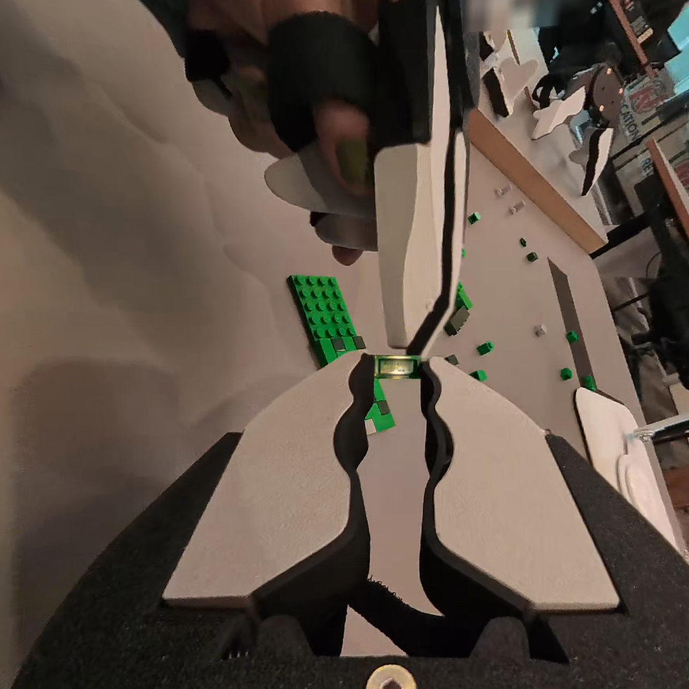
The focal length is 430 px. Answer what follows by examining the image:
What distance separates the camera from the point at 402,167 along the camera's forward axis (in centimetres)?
12.3

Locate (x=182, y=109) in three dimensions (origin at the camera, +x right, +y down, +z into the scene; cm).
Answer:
(-8.1, -12.0, 25.7)

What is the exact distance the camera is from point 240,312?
22.1 cm

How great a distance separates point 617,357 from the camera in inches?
22.71

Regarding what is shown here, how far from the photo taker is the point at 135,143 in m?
0.229

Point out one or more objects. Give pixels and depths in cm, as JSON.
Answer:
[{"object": "studded green plate", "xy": [323, 309], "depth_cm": 25.0}, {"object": "small green brick", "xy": [396, 367], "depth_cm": 14.4}, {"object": "white tray", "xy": [612, 430], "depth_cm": 44.5}]

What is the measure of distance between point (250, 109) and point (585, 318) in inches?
20.33

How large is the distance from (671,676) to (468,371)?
0.285 m

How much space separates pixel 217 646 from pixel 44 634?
0.078 feet

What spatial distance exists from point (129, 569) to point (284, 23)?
141 mm

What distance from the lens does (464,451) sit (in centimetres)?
8.5

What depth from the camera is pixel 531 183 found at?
1.864 feet

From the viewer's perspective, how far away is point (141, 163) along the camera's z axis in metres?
0.226

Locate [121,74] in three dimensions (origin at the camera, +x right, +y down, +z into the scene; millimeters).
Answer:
(-104, -127, 243)

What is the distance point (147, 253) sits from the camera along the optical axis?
20.6 centimetres
